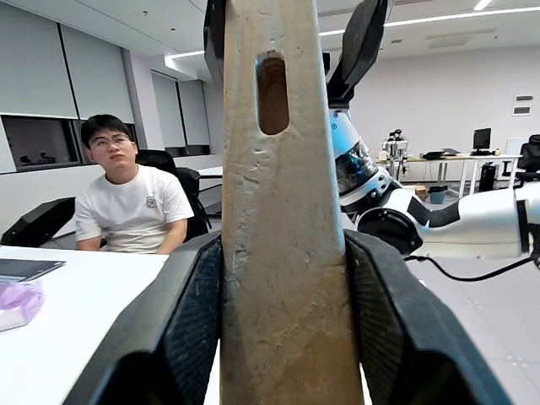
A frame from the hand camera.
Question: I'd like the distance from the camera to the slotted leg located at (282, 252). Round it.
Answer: 3 inches

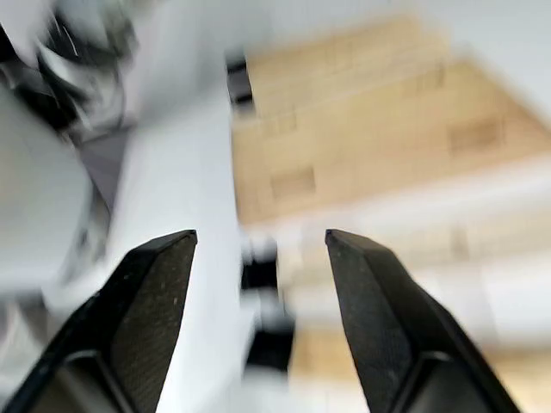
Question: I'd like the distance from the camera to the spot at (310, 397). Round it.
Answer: 6 inches

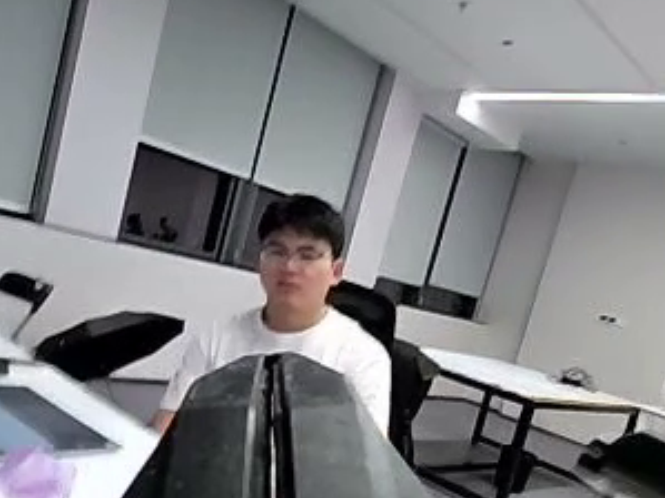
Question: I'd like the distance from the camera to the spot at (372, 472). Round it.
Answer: 3 inches

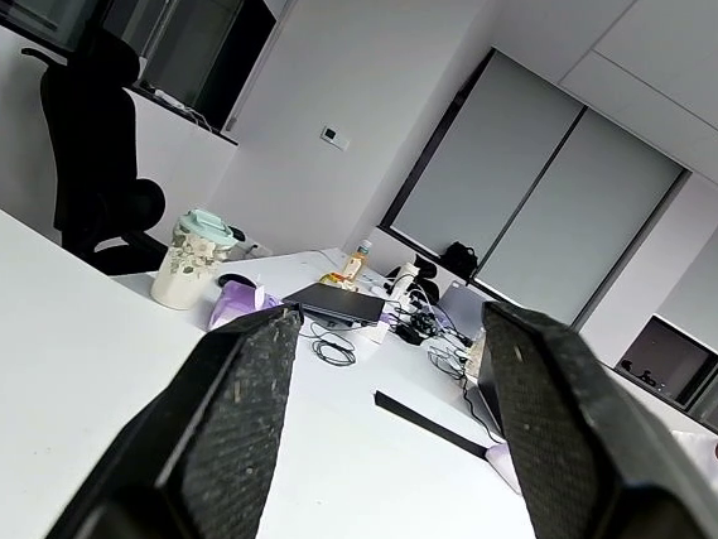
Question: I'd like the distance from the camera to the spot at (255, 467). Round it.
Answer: 3 inches

